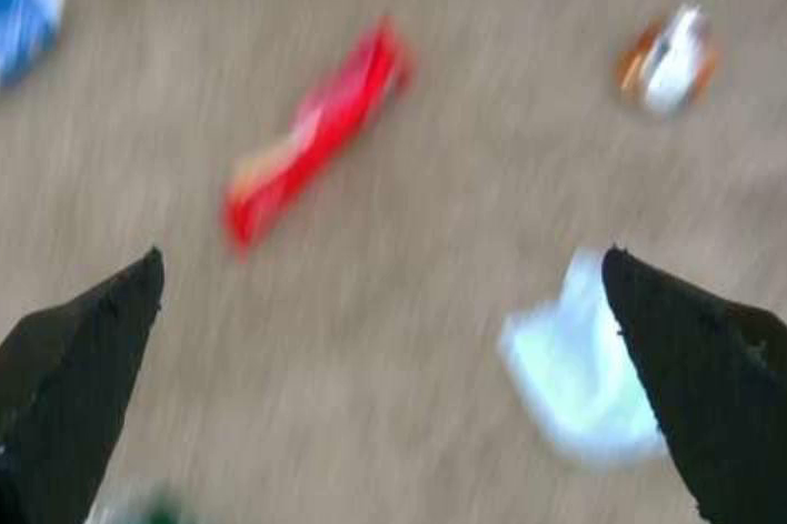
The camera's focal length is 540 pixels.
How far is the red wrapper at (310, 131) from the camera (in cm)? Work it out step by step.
Real span ≈ 4.7 cm
Edge pixels: (295, 117), (333, 153)
Span in pixels = √((333 - 295)² + (153 - 117)²) = 52 px
Depth = focal length × real span / span in pixels = 540 × 4.7 / 52 = 48.8 cm
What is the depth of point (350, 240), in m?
0.478
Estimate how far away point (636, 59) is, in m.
0.547
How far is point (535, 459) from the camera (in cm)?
38.8
